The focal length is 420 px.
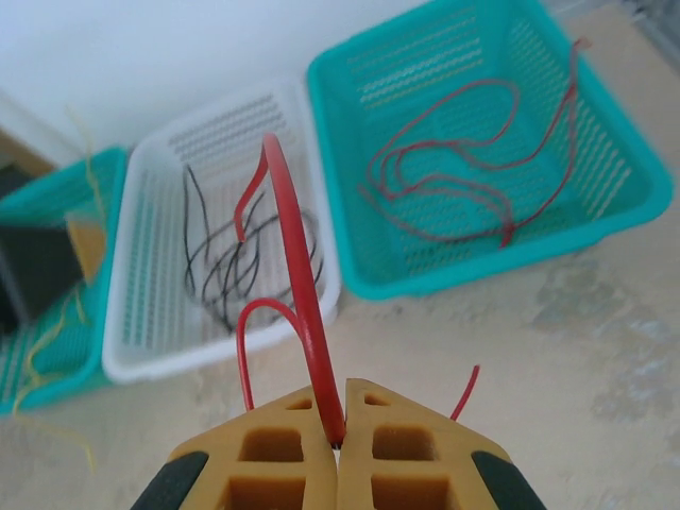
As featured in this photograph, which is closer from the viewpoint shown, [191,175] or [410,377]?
[410,377]

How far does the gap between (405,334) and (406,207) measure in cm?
15.2

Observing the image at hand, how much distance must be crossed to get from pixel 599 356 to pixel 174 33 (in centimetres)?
65.3

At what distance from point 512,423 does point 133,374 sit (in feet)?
1.160

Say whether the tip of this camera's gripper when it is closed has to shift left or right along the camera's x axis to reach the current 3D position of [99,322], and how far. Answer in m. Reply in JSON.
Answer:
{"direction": "left", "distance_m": 0.257}

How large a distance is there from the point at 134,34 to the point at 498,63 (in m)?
0.500

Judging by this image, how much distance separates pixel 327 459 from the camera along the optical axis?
0.205 ft

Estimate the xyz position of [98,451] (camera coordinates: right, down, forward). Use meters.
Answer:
(-0.289, 0.240, 0.501)

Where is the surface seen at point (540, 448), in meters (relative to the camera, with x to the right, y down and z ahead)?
(0.170, 0.165, 0.349)

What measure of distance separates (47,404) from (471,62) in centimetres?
72.6

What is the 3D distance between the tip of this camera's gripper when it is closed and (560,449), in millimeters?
336

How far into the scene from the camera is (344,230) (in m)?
0.389

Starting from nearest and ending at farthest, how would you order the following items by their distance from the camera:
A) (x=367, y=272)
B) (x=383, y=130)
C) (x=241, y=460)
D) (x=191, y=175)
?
1. (x=241, y=460)
2. (x=367, y=272)
3. (x=383, y=130)
4. (x=191, y=175)

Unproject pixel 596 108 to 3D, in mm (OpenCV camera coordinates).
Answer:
(224, -124, 358)

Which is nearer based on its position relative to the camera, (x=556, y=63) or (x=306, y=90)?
(x=556, y=63)

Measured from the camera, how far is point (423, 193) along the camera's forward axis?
49.7 cm

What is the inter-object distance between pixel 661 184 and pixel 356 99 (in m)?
0.369

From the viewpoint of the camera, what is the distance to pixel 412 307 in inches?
17.43

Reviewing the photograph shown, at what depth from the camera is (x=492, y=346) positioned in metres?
0.398

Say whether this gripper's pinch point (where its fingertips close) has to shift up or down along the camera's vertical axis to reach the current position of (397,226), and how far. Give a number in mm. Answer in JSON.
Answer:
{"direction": "up", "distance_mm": 64}

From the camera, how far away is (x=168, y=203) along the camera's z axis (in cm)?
58.3

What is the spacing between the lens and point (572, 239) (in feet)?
1.018

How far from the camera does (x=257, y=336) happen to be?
36.9 centimetres

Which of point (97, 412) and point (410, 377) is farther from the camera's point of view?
point (97, 412)

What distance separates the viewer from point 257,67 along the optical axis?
2.158ft

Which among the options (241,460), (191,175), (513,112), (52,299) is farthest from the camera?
(191,175)

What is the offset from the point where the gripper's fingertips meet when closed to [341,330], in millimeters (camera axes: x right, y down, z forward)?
(4, 52, 366)
